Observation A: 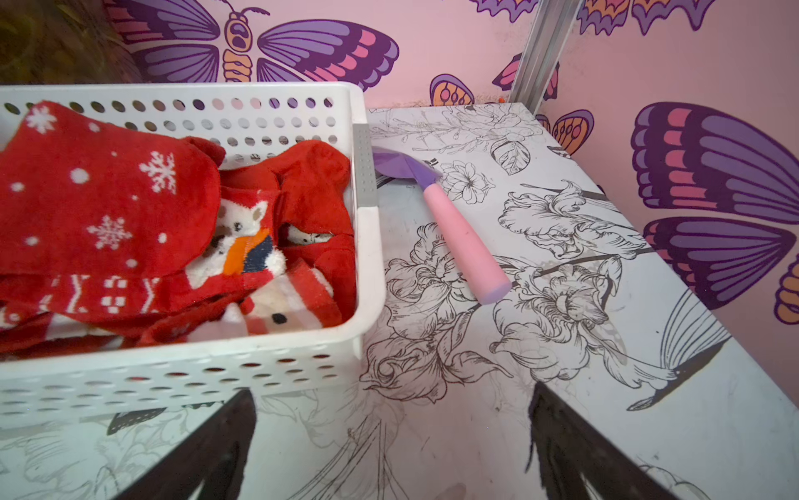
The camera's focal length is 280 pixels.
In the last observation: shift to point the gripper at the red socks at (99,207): 14.5cm to the left, 4.2cm up
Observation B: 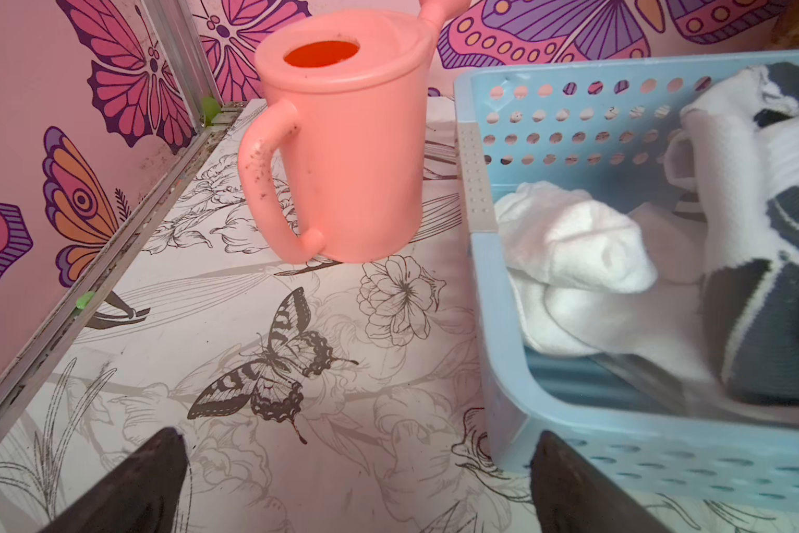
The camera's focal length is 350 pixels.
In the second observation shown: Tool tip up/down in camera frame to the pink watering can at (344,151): Up
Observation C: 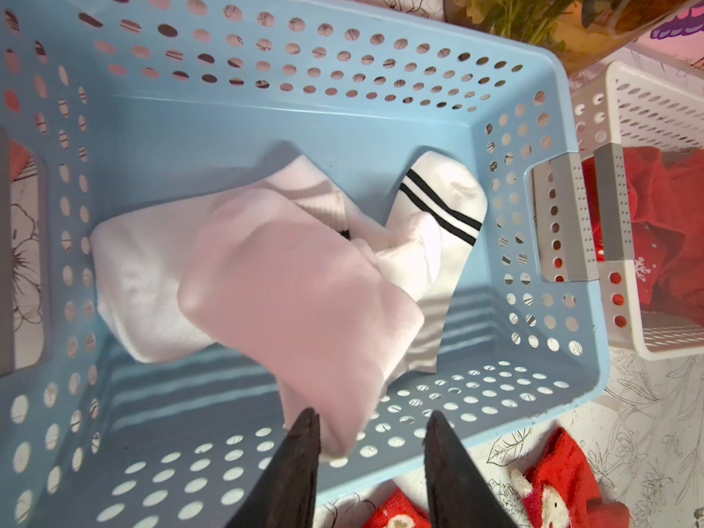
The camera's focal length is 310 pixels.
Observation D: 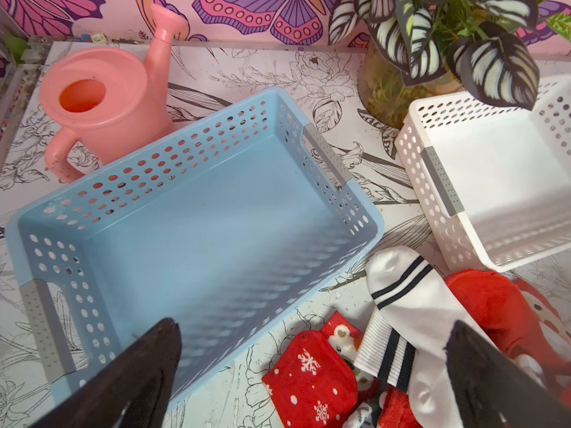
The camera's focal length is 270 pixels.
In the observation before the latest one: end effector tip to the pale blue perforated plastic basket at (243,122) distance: 19.4cm
